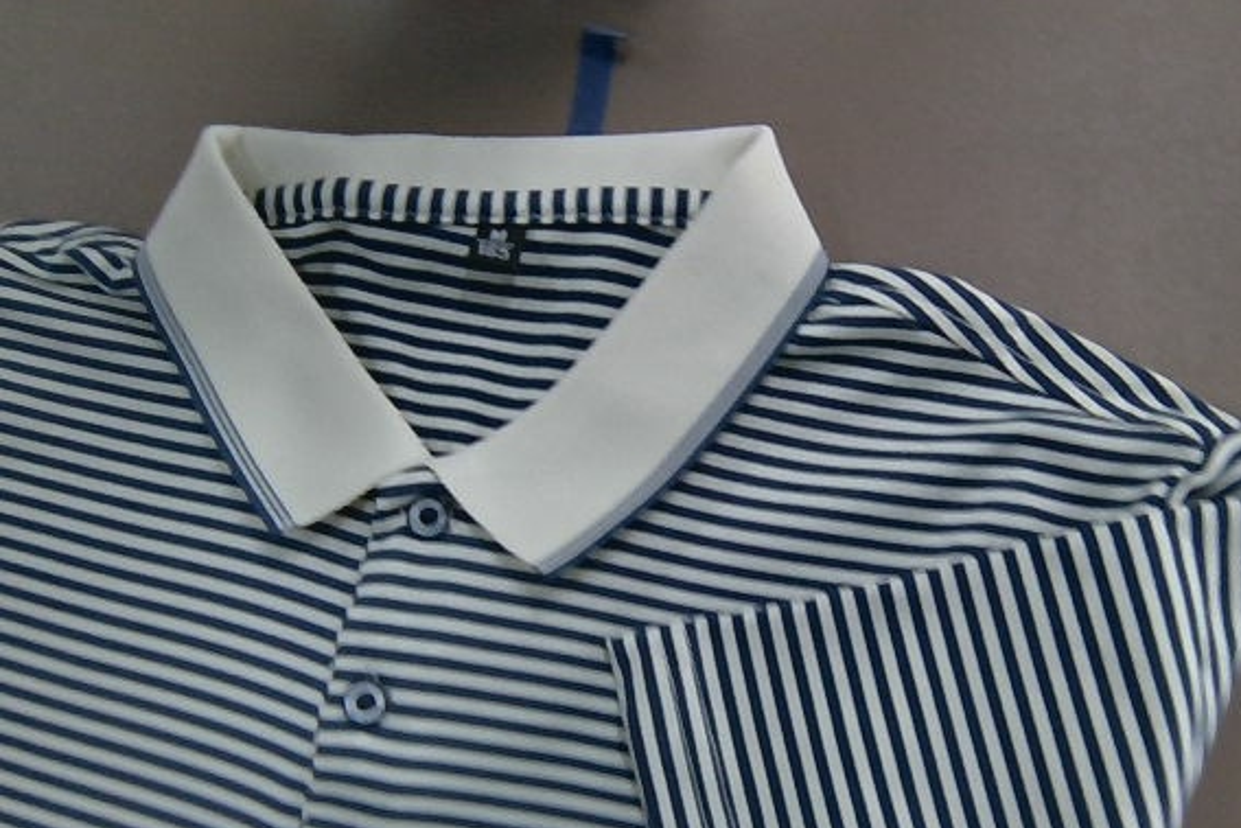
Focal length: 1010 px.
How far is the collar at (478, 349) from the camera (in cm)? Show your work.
Physical size ≈ 16.2 cm
Endpoints: (176, 349), (773, 349)
Size in pixels = 773 - 176 = 597 px
Distance from the camera = focal length × physical size / size in pixels = 1010 × 16.2 / 597 = 27.4 cm
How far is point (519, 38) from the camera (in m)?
0.30
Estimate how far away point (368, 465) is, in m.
0.27
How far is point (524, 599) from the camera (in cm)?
26.2
